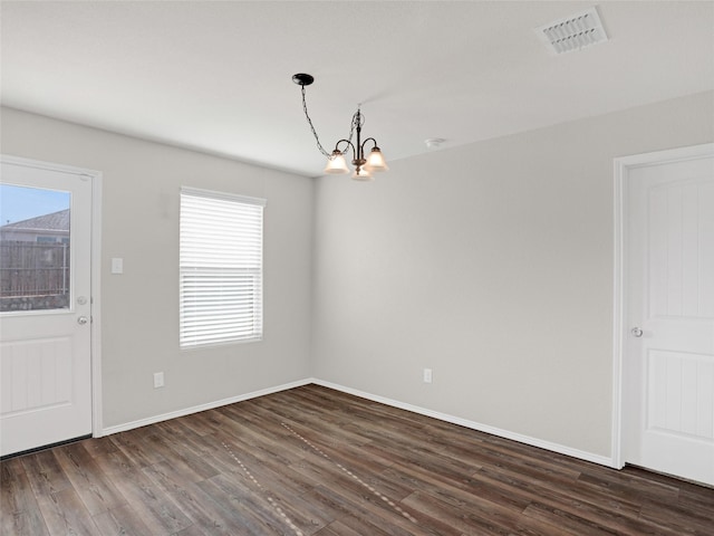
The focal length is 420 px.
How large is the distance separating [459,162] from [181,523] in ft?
11.1

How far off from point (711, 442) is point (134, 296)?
14.6 feet

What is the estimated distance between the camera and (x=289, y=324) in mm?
5000

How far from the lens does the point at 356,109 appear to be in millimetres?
3006

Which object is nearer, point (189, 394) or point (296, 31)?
point (296, 31)

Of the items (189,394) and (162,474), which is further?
(189,394)

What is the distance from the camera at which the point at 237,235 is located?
452cm

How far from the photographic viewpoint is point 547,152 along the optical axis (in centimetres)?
333

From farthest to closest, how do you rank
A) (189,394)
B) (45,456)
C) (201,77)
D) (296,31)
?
(189,394) > (45,456) > (201,77) > (296,31)

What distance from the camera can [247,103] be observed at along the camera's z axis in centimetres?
292

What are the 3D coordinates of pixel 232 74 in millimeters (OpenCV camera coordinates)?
(-737, -1147, 2498)

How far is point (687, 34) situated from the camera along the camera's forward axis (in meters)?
2.04

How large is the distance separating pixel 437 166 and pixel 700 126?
6.35ft

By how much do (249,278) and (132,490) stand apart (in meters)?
2.41

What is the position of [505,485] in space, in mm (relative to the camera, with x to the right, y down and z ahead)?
(962, 1402, 2723)

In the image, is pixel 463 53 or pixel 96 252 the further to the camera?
pixel 96 252

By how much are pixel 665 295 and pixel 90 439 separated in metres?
4.46

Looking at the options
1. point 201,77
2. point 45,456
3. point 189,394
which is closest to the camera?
point 201,77

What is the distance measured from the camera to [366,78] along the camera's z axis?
2.53 metres

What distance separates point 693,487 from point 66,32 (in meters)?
4.45

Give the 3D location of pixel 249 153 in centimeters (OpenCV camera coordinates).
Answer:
(-106, -113, 417)

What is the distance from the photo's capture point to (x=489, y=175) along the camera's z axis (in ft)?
12.0

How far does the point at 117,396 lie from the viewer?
3.59 meters
